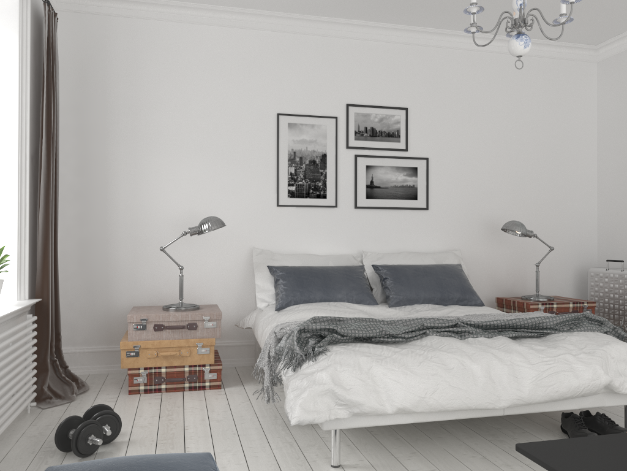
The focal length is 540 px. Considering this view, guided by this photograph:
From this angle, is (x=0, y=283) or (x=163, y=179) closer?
(x=0, y=283)

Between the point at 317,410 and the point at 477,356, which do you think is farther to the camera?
the point at 477,356

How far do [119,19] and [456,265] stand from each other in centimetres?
347

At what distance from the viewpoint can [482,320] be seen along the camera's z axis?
11.2 ft

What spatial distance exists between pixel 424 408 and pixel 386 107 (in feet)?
10.4

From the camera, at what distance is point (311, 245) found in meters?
4.80

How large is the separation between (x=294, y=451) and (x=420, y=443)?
2.21 feet

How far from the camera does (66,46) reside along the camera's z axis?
14.2ft

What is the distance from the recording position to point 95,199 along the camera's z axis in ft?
14.4

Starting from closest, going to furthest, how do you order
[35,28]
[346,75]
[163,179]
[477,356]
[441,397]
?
[441,397] < [477,356] < [35,28] < [163,179] < [346,75]

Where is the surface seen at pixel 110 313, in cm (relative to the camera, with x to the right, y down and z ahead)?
(-164, 63, 440)

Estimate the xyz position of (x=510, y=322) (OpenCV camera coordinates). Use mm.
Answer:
(1145, 504, 3157)

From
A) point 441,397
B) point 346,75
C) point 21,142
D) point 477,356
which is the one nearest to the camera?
point 441,397

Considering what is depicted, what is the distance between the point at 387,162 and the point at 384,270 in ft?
3.53

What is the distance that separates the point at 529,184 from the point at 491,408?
3.32m

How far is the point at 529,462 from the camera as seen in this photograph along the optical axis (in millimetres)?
2631

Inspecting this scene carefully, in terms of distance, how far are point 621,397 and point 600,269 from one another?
2.51 m

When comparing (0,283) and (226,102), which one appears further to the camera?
(226,102)

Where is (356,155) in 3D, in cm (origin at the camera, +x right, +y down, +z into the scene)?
(39, -72, 490)

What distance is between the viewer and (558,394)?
2.64 m

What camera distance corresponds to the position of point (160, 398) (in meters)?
3.68

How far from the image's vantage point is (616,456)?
1907mm

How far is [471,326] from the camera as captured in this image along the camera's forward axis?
3.17m
